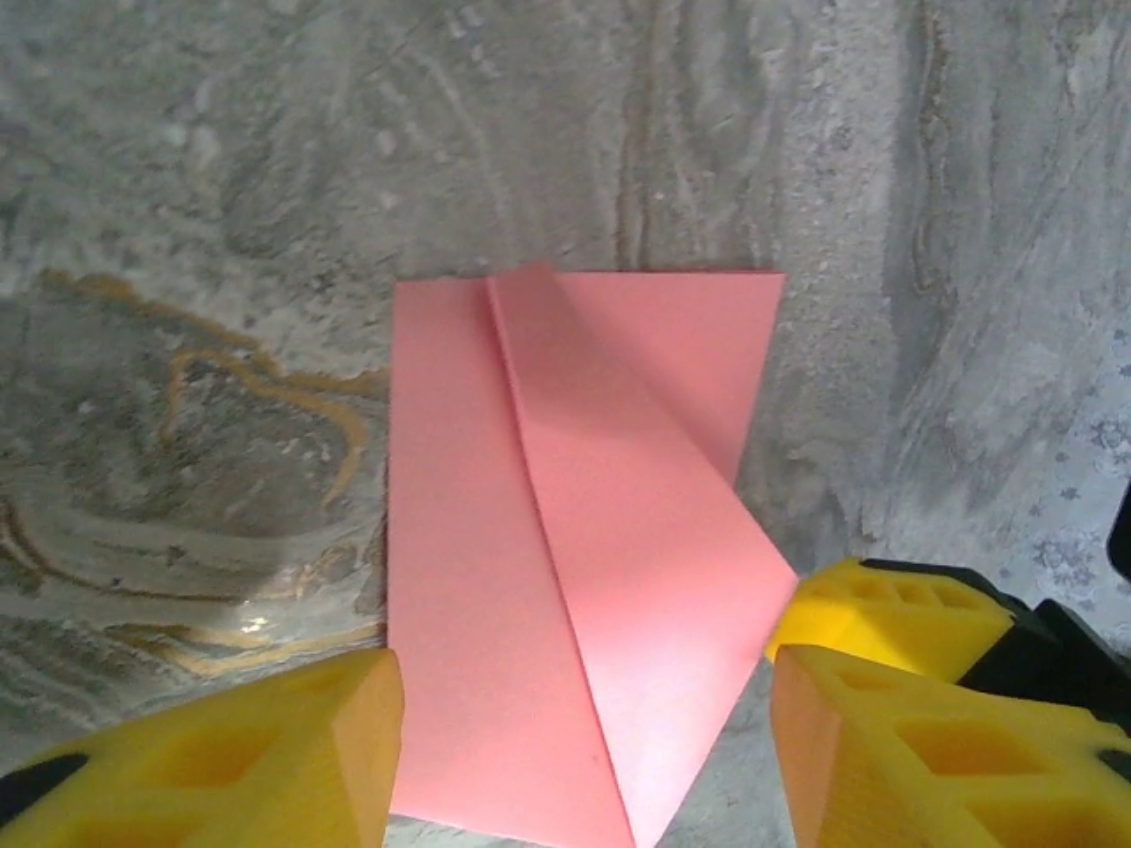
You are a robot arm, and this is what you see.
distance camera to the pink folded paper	5.8 inches
